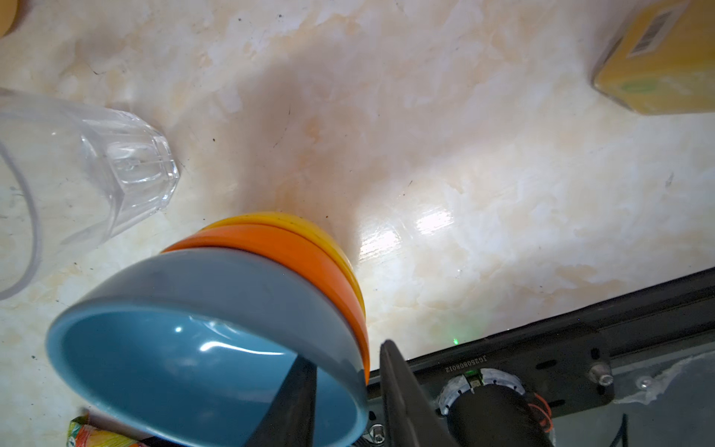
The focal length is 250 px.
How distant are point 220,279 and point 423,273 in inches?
5.98

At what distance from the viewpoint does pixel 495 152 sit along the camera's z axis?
164mm

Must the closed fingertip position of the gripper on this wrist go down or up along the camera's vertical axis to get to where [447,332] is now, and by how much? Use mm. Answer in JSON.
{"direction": "down", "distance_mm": 42}

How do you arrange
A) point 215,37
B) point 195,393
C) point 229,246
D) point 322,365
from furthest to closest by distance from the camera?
1. point 215,37
2. point 195,393
3. point 229,246
4. point 322,365

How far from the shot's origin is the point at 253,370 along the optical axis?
14.0 cm

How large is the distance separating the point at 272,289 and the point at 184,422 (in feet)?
0.346

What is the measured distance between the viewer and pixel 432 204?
17.5cm

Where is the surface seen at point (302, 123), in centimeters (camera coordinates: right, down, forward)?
(-3.0, -5.4, 16.4)

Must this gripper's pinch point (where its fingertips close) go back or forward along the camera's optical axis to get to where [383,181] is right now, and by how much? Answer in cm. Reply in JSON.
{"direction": "forward", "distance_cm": 7.8}

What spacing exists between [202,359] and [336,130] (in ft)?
0.480

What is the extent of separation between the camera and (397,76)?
15.4 centimetres

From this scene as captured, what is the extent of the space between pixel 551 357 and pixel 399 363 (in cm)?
19.0

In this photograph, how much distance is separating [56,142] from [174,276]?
88 millimetres

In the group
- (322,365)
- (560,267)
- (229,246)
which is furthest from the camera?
(560,267)

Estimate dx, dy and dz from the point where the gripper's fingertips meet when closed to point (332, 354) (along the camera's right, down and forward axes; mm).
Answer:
(-4, -10, -18)

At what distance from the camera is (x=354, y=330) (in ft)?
0.324

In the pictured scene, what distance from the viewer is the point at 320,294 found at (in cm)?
9.3

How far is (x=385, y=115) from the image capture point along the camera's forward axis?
161 mm

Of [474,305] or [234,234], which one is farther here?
[474,305]

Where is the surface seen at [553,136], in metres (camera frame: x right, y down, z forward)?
(0.132, -0.045, 0.160)

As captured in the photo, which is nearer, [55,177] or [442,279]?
[55,177]

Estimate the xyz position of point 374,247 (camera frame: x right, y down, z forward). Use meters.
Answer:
(0.020, 0.025, 0.186)

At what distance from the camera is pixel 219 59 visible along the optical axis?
0.512 ft

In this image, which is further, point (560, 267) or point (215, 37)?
point (560, 267)

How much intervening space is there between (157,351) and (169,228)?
9.5 cm

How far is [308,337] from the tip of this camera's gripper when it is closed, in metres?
0.028

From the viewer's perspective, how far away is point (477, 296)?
194mm
